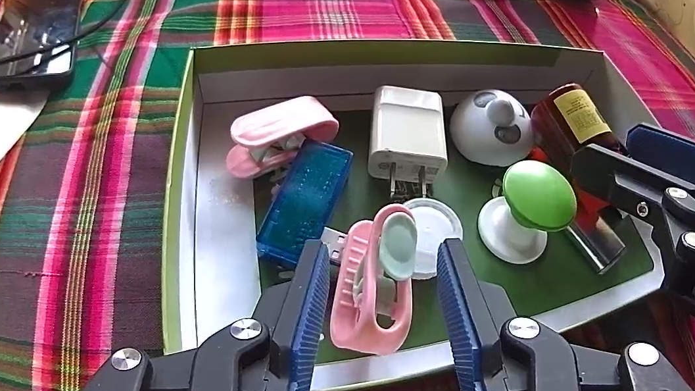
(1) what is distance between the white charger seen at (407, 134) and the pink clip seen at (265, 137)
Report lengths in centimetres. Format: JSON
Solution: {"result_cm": 6.0}
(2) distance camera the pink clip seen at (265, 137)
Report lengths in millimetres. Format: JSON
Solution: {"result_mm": 154}
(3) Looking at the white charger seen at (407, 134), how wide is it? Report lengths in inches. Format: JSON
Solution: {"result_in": 1.3}
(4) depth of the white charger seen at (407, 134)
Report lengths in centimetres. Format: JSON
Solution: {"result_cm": 17.5}
